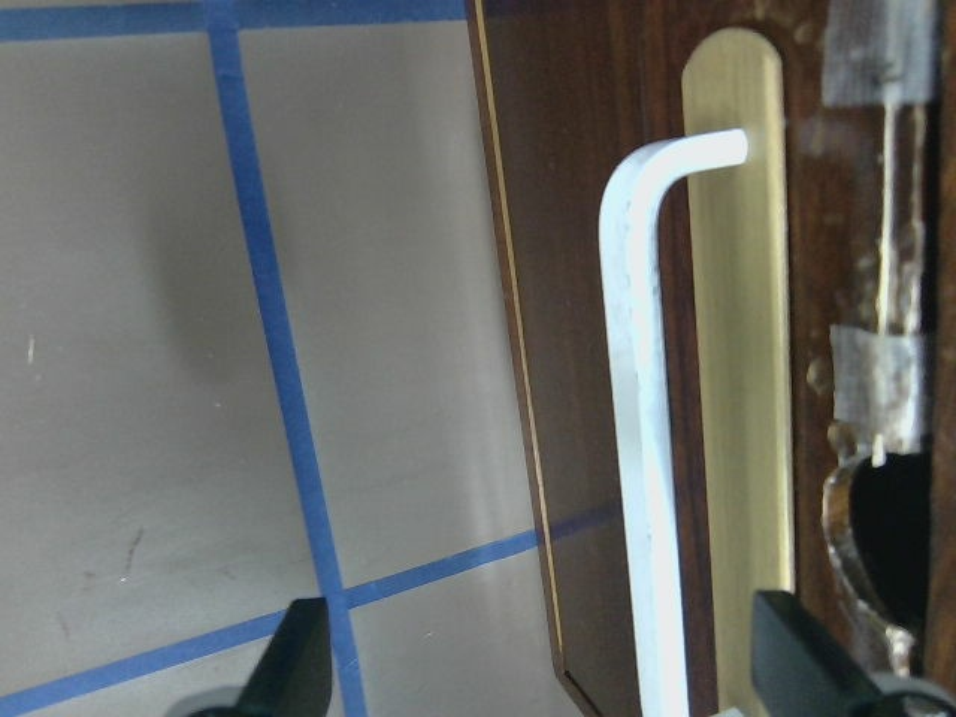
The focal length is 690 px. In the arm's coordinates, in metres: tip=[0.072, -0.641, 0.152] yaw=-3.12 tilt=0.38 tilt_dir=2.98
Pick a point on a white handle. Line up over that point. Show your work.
White handle: pixel (635, 190)
Going straight down, the gripper lands at: (382, 437)
Offset right in the image ≈ 0.020 m
Offset up in the image ≈ 0.094 m
Image right, in the arm's axes = (cos(yaw), sin(yaw)) = (cos(-3.12), sin(-3.12)) = (-1.000, -0.022)
Image up, in the arm's axes = (-sin(yaw), cos(yaw)) = (0.022, -1.000)
Move = offset right × image right + offset up × image up = 0.020 × (-1.000, -0.022) + 0.094 × (0.022, -1.000) = (-0.018, -0.094) m
New position = tip + move = (0.072, -0.641) + (-0.018, -0.094) = (0.054, -0.735) m
Distance to move = √((-0.018)² + (-0.094)²) = 0.096 m
Already lined up (within 0.02 m)? 0.096 ≥ 0.02, so no
